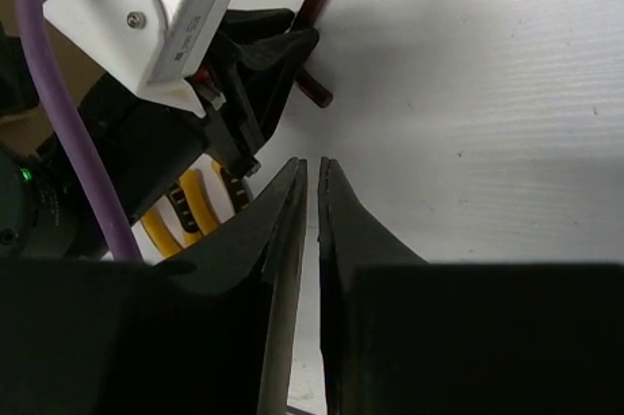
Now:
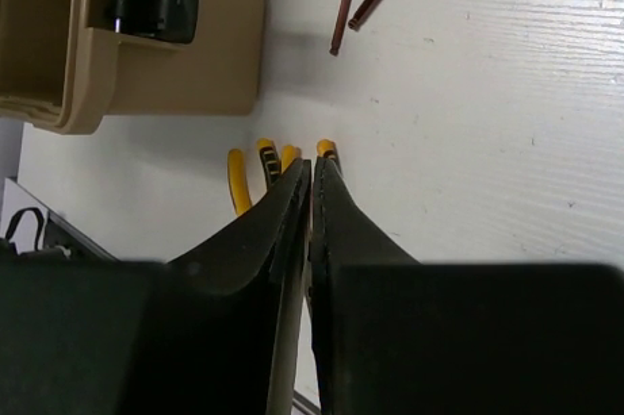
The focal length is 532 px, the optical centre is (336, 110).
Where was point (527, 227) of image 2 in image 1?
[428, 187]
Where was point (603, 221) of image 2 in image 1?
[492, 161]
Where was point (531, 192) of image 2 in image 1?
[421, 152]
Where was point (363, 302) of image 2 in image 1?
on the gripper
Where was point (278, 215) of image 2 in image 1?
on the gripper
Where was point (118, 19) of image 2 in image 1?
out of view
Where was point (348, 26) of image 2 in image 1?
hidden
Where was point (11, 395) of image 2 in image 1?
on the gripper
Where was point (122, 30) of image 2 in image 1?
out of view
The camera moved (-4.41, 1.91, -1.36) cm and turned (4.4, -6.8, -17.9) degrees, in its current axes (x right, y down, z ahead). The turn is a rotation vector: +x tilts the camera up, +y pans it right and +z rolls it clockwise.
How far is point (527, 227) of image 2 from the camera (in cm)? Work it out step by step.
In image 1: (428, 187)
Lens distortion: small
With the camera's turn undone = (428, 187) rotated by (-4.4, 6.8, 17.9) degrees = (460, 267)
Parallax in x = 460 − 527 = -67 px
Pixels from centre = 460 − 336 = 124 px
Depth = (focal length × move right − pixels from centre × move ahead) / parallax = (532 × (-4.41) − 124 × (-1.36)) / (-67) = (-2346.12 − (-168.64)) / (-67) = -2177.48 / (-67) = 32.5 cm
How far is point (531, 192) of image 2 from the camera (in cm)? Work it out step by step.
In image 1: (421, 152)
Lens distortion: small
With the camera's turn undone = (421, 152) rotated by (-4.4, 6.8, 17.9) degrees = (463, 229)
Parallax in x = 463 − 531 = -68 px
Pixels from centre = 463 − 336 = 127 px
Depth = (focal length × move right − pixels from centre × move ahead) / parallax = (532 × (-4.41) − 127 × (-1.36)) / (-68) = (-2346.12 − (-172.72)) / (-68) = -2173.4 / (-68) = 32.0 cm
